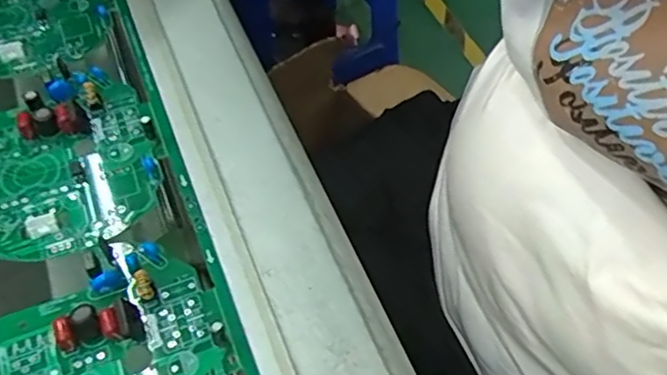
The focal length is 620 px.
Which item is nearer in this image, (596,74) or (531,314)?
(596,74)

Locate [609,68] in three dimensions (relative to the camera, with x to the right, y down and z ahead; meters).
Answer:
(0.098, -0.042, 0.214)

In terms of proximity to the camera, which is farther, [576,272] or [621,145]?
[576,272]

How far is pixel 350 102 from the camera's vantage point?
1064 millimetres

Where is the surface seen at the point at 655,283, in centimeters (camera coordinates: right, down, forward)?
(12.7, 3.8, 24.1)

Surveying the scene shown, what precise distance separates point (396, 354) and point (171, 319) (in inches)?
3.27

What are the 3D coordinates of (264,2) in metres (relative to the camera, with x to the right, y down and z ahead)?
(-0.128, -0.344, 1.152)

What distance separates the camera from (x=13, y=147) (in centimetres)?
27.2

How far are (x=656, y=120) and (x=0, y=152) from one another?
25.6cm

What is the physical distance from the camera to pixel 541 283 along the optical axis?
0.28m

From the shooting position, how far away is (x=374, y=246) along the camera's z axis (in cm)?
40.8

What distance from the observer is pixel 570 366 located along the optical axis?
283mm

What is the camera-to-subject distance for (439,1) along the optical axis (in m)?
1.45

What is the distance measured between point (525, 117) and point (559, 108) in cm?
4.8

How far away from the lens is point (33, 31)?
1.030 ft

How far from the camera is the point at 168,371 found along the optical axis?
0.22 meters

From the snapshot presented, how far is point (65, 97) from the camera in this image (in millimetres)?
288

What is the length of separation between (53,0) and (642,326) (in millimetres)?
318

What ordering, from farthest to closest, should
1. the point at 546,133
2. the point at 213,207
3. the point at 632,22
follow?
1. the point at 546,133
2. the point at 213,207
3. the point at 632,22

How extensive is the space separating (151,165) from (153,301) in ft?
0.20

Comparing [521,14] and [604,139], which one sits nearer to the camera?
[604,139]

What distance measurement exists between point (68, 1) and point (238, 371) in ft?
0.72

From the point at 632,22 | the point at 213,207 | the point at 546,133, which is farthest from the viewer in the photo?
the point at 546,133
